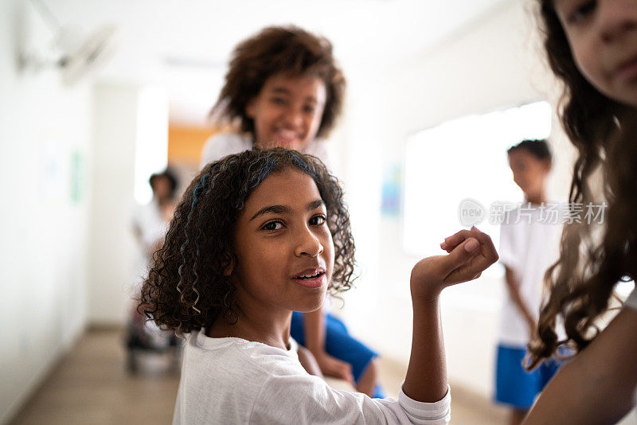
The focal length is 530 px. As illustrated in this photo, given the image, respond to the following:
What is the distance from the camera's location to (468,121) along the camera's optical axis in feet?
7.02

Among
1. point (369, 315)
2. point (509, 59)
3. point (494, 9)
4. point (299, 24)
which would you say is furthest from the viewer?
point (369, 315)

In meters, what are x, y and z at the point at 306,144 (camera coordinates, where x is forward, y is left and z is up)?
(1.41, 0.03, 0.18)

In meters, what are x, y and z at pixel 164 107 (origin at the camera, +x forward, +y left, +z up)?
(7.73, 2.25, 1.54)

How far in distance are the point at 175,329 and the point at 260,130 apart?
62 centimetres

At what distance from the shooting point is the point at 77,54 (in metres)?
3.73

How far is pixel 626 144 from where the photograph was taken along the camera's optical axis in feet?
1.98

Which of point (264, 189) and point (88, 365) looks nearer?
point (264, 189)

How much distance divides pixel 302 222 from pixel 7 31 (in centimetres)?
292

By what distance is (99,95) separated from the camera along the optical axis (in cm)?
677

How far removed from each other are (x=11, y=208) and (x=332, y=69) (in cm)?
247

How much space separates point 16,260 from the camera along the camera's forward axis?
128 inches

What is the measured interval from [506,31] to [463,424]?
7.48 ft

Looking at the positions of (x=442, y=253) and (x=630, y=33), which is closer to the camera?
(x=630, y=33)

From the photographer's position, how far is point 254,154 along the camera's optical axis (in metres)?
0.89

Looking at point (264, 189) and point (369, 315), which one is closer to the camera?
point (264, 189)

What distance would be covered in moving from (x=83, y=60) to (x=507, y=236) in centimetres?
357

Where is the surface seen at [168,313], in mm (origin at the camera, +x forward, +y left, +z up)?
(889, 252, -169)

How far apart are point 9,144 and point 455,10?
10.3 ft

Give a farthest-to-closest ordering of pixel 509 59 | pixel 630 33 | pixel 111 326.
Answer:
pixel 111 326
pixel 509 59
pixel 630 33

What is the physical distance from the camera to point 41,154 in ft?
12.6

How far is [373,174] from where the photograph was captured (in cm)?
601

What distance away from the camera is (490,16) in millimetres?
3748
